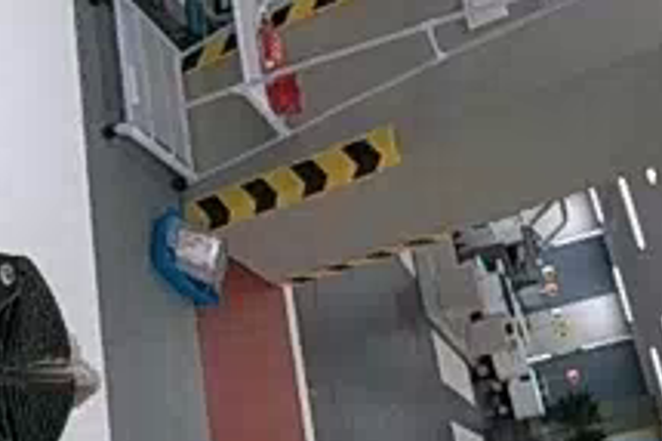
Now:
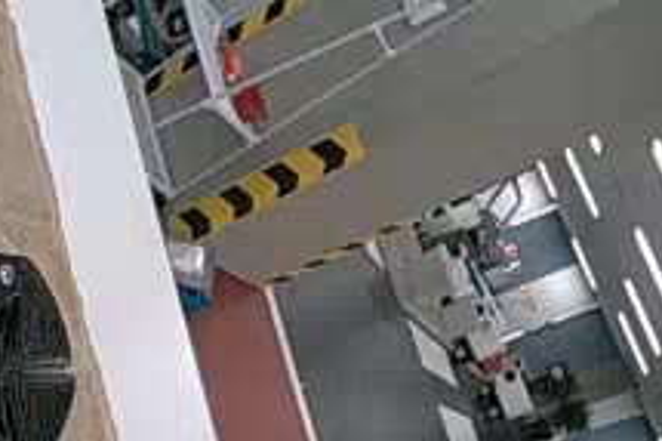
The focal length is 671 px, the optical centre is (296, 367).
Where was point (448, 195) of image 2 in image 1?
[486, 213]
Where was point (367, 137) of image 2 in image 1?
[406, 143]
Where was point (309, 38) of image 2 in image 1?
[356, 31]
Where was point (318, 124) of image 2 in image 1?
[355, 124]
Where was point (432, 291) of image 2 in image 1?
[462, 305]
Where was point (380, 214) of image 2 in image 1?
[410, 225]
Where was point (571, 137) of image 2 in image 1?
[624, 168]
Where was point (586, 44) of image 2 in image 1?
[654, 71]
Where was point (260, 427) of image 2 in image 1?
[256, 431]
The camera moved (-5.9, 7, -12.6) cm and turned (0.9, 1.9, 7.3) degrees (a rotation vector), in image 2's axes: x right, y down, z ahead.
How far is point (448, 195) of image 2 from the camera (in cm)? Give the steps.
Same point in image 1: (486, 213)
Lens distortion: small
With the camera's turn undone = (486, 213) rotated by (-0.9, -1.9, -7.3) degrees = (441, 204)
Shift in y = 204 - 195 = 9 px, too small to triangulate
Depth by eye ≈ 282.7 cm
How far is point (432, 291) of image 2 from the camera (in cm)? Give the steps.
Same point in image 1: (462, 305)
Lens distortion: small
With the camera's turn undone = (462, 305) rotated by (-0.9, -1.9, -7.3) degrees = (430, 297)
Shift in y = 297 - 291 = 6 px, too small to triangulate
Depth by eye ≈ 753.4 cm
